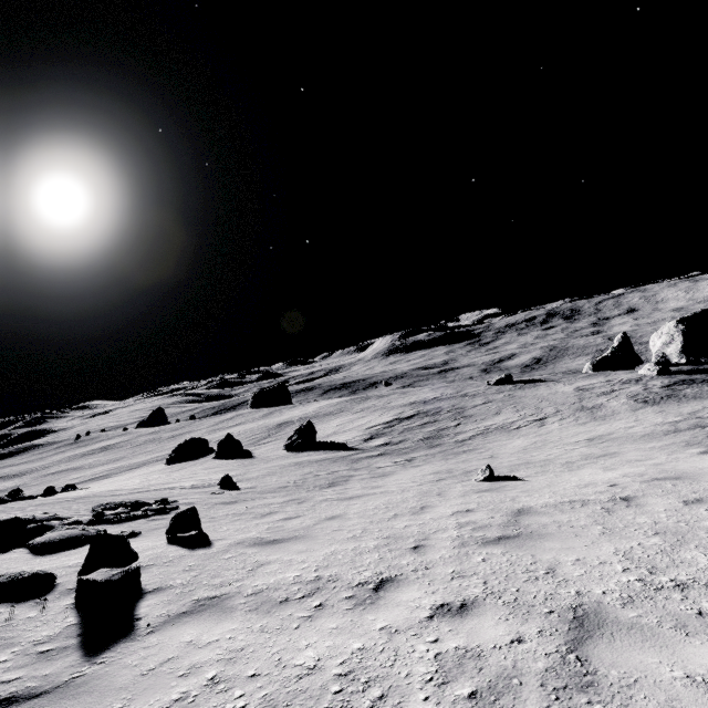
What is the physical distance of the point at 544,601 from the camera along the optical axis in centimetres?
362

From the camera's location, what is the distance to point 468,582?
424 centimetres

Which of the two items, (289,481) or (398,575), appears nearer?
(398,575)

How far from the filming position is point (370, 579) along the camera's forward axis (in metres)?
4.64

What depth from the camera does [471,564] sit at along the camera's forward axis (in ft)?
15.7

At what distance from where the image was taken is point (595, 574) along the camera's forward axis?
13.5 ft

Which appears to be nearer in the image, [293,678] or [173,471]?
[293,678]

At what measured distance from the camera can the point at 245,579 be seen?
199 inches

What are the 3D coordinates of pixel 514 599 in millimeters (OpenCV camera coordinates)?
(1695, 2581, 3729)

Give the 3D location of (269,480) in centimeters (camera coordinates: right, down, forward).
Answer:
(-391, 585, 1634)

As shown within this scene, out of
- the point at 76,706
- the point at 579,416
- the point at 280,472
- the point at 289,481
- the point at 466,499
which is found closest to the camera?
the point at 76,706

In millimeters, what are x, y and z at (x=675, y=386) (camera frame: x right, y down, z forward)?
(23050, 2341, 25391)

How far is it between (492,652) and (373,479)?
1157 centimetres

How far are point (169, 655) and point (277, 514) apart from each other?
6.08 m

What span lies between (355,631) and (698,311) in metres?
54.3

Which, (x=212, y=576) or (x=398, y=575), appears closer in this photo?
(x=398, y=575)

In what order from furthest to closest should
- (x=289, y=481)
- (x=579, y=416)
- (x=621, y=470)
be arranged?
(x=579, y=416)
(x=289, y=481)
(x=621, y=470)

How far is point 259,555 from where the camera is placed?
6.04 meters

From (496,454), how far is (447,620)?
1393 centimetres

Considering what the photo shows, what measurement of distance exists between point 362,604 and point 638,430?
56.4 ft

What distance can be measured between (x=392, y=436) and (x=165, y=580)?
2243 centimetres

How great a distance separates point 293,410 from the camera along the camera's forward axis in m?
68.4

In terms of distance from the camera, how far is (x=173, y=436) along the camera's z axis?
75.1 meters
